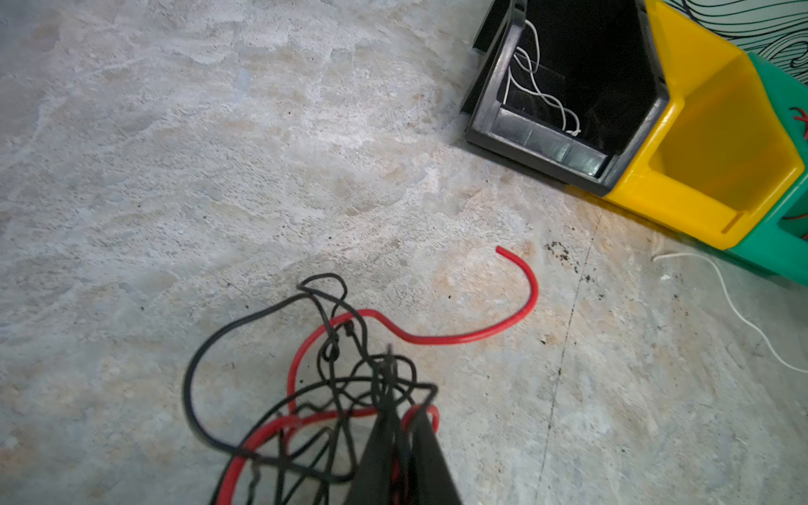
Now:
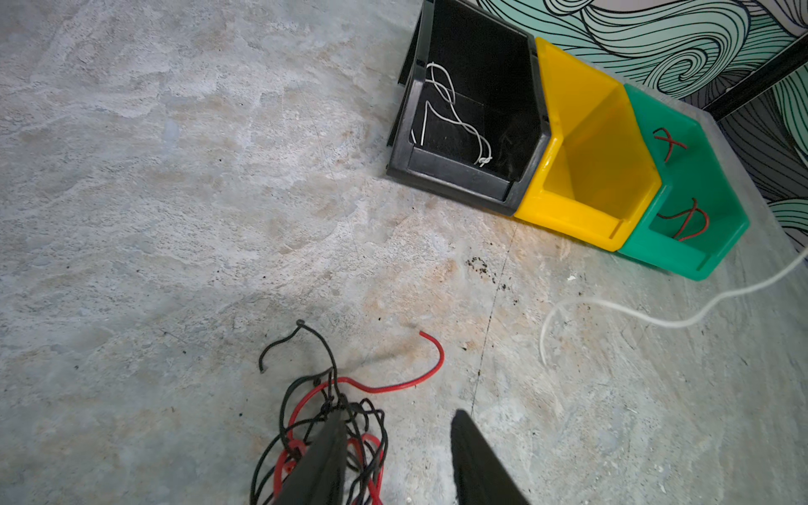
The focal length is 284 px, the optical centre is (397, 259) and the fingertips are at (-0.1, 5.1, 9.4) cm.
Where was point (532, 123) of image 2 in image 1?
[631, 95]
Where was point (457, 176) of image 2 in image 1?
[546, 145]
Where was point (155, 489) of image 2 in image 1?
[212, 448]
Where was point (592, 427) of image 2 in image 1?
[694, 454]
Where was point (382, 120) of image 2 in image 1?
[455, 86]
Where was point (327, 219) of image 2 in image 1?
[396, 183]
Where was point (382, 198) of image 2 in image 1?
[454, 167]
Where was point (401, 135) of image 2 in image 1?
[488, 92]
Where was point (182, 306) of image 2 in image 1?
[247, 259]
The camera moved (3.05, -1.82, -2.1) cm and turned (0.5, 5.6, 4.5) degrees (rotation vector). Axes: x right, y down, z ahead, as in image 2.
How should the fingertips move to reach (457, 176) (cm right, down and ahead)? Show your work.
Match in image 1: (546, 145)
Lens distortion: small
Corrected for the turn = (546, 145) rotated by (-0.5, -5.6, -4.5) degrees = (503, 143)
Parallax in x = 503 - 457 = 46 px
Pixels from centre = 503 - 397 = 106 px
Depth = (focal length * move right - pixels from centre * move ahead) / parallax = (284 * 3.05 - 106 * (-2.1)) / 46 = (866.2 - (-222.6)) / 46 = 1088.8 / 46 = 23.7 cm
Right of the camera: about 5.0 cm
Down from the camera: about -6.5 cm
From the fingertips = (right, down, depth) - fingertips = (5.0, -6.5, 23.7) - (-0.1, 5.1, 9.4) = (5.1, -11.6, 14.3) cm
Would the fingertips close on that exact spot? no
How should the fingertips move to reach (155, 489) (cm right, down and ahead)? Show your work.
Match in image 1: (212, 448)
Lens distortion: small
Corrected for the turn = (212, 448) rotated by (-0.5, -5.6, -4.5) degrees = (186, 481)
Parallax in x = 186 - 155 = 31 px
Pixels from centre = 186 - 397 = -211 px
Depth = (focal length * move right - pixels from centre * move ahead) / parallax = (284 * 3.05 - (-211) * (-2.1)) / 31 = (866.2 - 443.1) / 31 = 423.1 / 31 = 13.6 cm
Right of the camera: about -11.7 cm
Down from the camera: about 10.3 cm
From the fingertips = (right, down, depth) - fingertips = (-11.7, 10.3, 13.6) - (-0.1, 5.1, 9.4) = (-11.6, 5.2, 4.2) cm
Would the fingertips close on that exact spot? no
